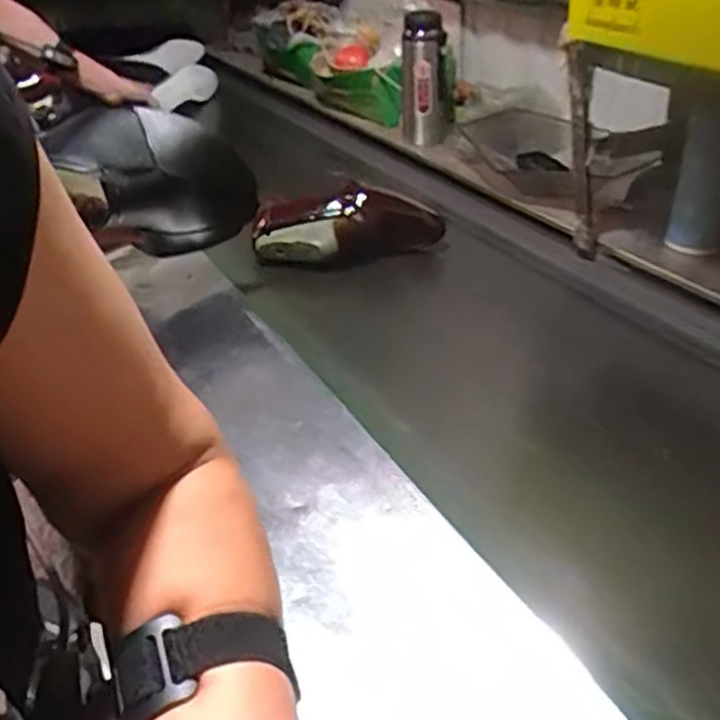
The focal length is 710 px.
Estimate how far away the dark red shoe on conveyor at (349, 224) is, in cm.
98.1
